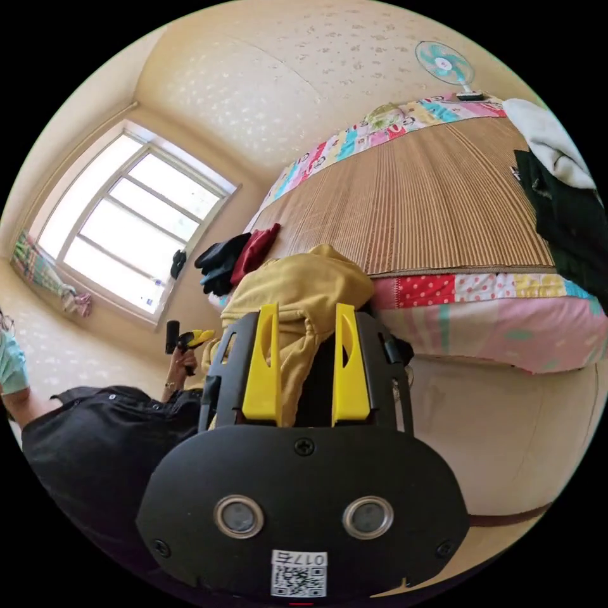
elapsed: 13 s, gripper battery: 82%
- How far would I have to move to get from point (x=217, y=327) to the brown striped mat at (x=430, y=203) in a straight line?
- 224.1 cm
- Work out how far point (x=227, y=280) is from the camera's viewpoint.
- 108.6 cm
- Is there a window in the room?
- Yes, on the left.
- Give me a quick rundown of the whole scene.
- A fisheye view of a bedroom with patterned walls, a bright window on the left and a bed topped with a brown slatted mat. A black gripper with yellow fingers is in front, by a mustard-yellow garment, and more clothes lie on the bed. A person in a dark top is partly visible at the lower left, and a small fan sits at the far side of the bed.
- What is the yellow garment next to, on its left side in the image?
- It's next to the dark red and black clothing items.
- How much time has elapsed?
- 13 s have elapsed.
